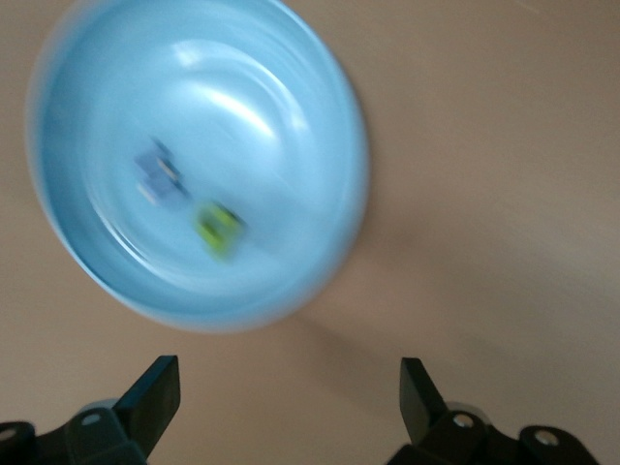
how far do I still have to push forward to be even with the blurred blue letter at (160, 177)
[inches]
roughly 3.1 inches

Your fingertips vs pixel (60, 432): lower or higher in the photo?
higher

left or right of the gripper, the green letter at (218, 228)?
left

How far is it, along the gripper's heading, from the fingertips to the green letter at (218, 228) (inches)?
roughly 3.0 inches

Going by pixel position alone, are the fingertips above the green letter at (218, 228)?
no

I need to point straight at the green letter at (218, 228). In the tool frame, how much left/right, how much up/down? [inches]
1.9 inches left, then 2.4 inches up

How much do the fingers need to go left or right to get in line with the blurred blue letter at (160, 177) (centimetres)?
8.6 centimetres left

